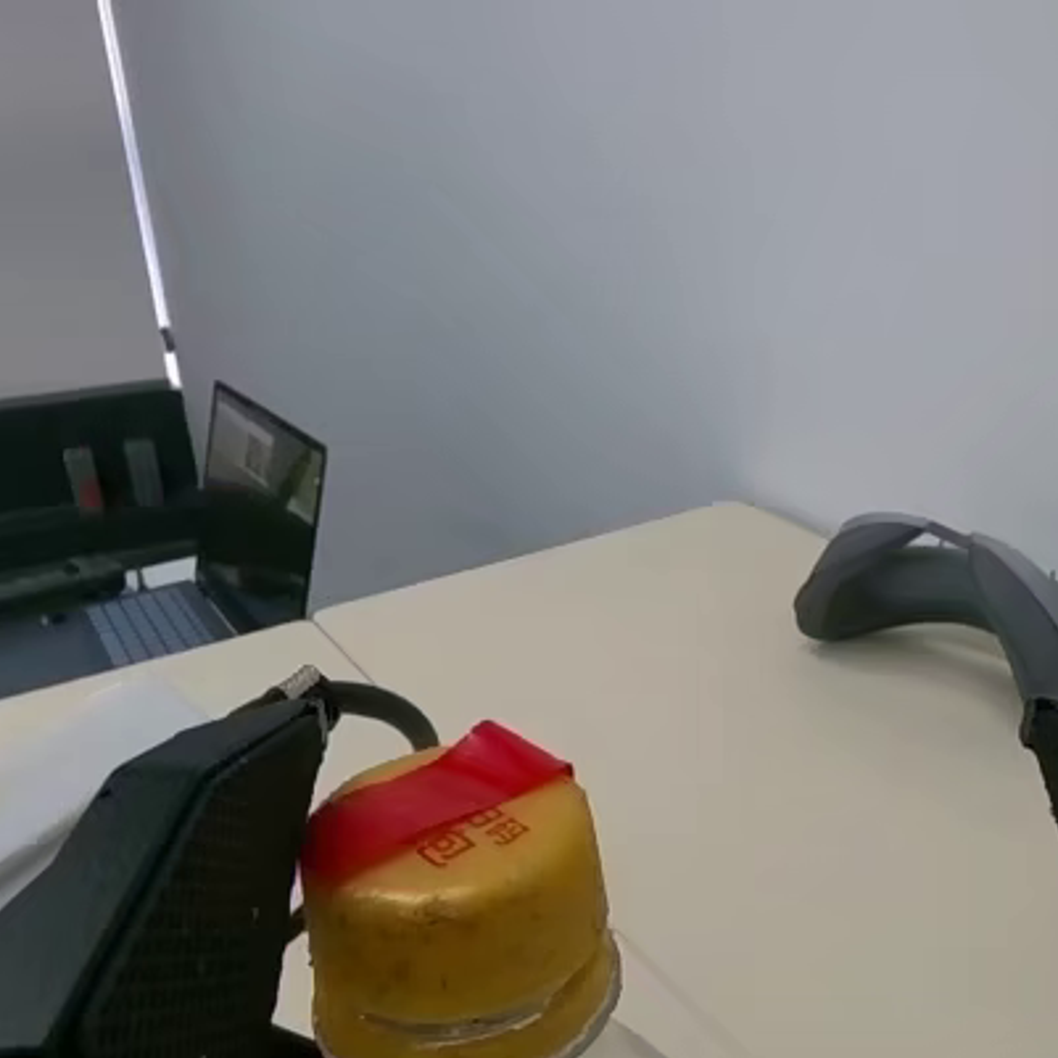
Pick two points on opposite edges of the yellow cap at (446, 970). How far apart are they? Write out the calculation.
Actual span ≈ 2.9 cm
Endpoints: (314, 1025), (606, 904)
Span in the image = √((606 − 314)² + (1025 − 904)²) = 316 px
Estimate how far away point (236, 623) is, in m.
0.958
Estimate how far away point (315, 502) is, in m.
0.852
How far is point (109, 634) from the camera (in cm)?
95.1
